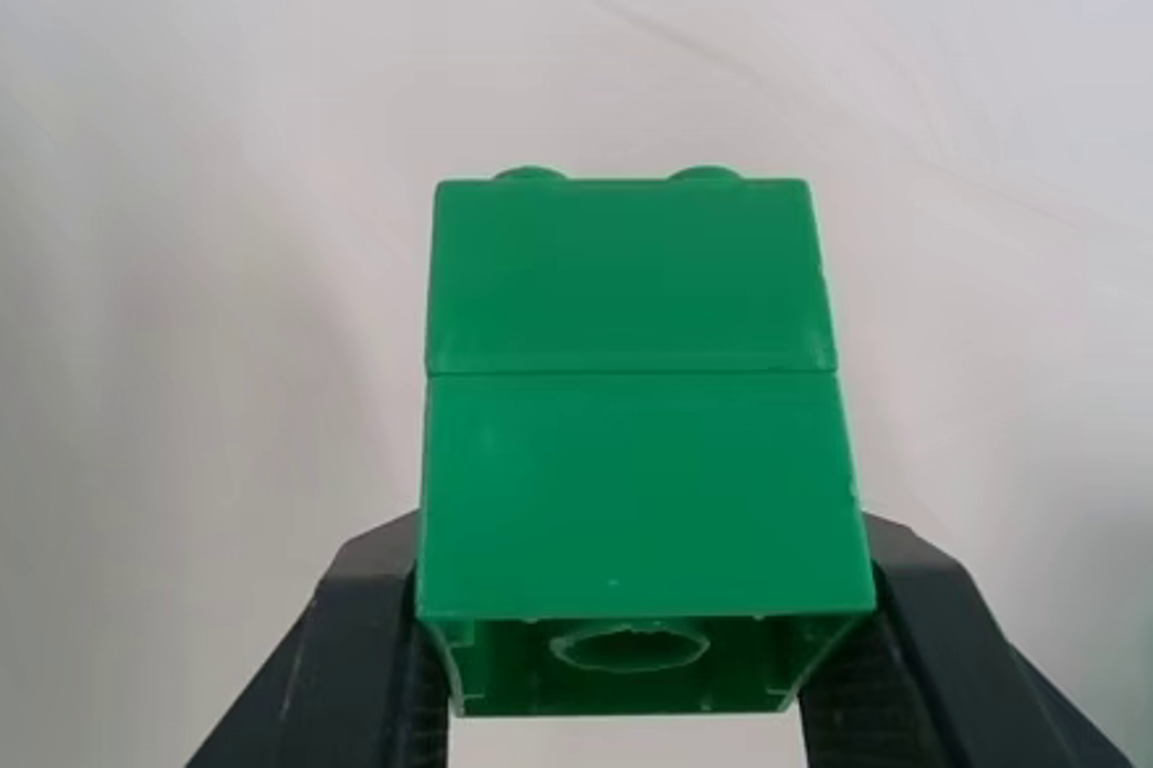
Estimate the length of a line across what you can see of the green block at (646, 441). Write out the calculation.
True size ≈ 3.1 cm
Endpoints: (426, 445), (850, 439)
Apparent size = √((850 − 426)² + (445 − 439)²) = 424 px
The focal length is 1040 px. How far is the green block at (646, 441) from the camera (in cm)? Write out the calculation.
Distance from the camera = focal length × true size ÷ apparent size = 1040 × 3.1 ÷ 424 = 7.6 cm
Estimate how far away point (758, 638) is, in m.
0.087
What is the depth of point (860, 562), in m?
0.072
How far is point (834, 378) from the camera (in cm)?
8.0
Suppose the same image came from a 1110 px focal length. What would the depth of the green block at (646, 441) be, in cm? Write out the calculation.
Distance from the camera = focal length × true size ÷ apparent size = 1110 × 3.1 ÷ 424 = 8.1 cm
